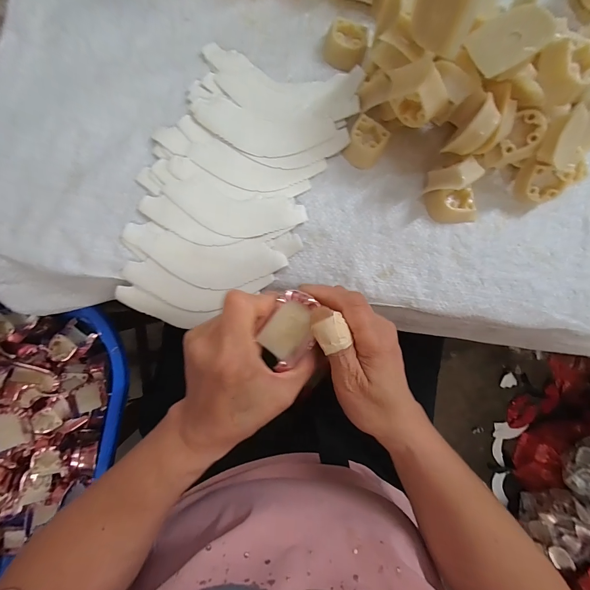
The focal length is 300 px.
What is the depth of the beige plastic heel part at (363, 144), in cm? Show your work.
Endpoints: (377, 122), (351, 165)
True span ~ 4.5 cm
Span in the image = sqrt((377 - 351)**2 + (165 - 122)**2) = 50 px
Distance from the camera = focal length * true span / span in the image = 300 * 4.5 / 50 = 27.0 cm
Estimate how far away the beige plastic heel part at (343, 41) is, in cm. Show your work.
Endpoints: (353, 22), (336, 69)
True span ~ 4.6 cm
Span in the image = sqrt((353 - 336)**2 + (69 - 22)**2) = 50 px
Distance from the camera = focal length * true span / span in the image = 300 * 4.6 / 50 = 27.6 cm
